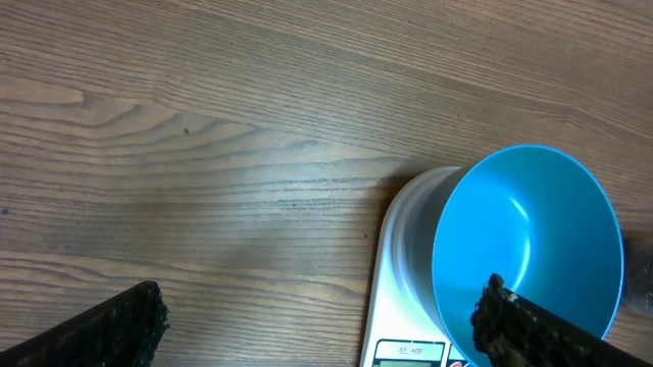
The distance from the fingertips to the blue bowl at <526, 229> is 27.1 centimetres.
Measured at the fingertips, my distance to the scale at <406, 343> is 22.9 centimetres.
